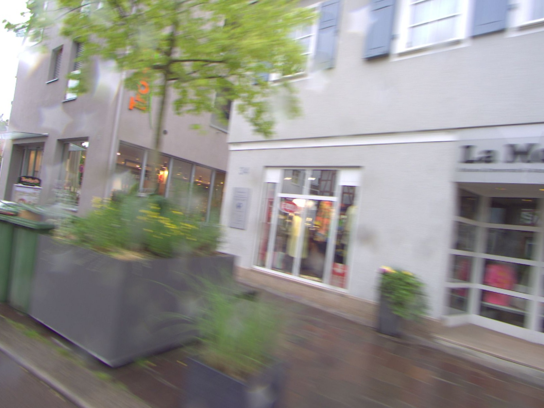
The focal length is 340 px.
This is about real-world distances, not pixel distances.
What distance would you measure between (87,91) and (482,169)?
202 inches

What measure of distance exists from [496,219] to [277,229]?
884 cm

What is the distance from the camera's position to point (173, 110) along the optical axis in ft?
15.5

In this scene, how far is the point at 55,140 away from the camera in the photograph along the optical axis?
12.7 metres

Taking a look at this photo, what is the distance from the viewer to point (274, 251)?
24.7 feet

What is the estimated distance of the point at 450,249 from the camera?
491cm

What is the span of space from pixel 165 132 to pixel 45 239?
371 inches

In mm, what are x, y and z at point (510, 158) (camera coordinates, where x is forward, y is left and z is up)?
(4467, -3174, 579)

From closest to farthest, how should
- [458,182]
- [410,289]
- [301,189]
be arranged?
1. [410,289]
2. [458,182]
3. [301,189]

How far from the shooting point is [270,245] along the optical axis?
23.0 feet

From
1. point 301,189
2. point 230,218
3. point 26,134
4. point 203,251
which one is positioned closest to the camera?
point 203,251

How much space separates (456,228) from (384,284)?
1.48 metres

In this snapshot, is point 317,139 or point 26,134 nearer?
point 317,139

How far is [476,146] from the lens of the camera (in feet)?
15.5

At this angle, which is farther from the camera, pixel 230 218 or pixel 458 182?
pixel 230 218

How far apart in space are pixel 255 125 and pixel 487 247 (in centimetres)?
442

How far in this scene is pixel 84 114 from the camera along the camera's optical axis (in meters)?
11.4

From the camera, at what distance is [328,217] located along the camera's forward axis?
670 centimetres

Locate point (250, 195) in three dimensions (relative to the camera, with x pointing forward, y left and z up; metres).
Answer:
(7.48, 0.48, 0.17)

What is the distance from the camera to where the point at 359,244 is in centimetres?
570

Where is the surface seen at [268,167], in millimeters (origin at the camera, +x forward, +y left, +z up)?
(7335, 83, 763)

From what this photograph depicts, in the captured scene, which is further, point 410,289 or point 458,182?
point 458,182

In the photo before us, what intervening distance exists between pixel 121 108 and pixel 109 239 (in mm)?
9092
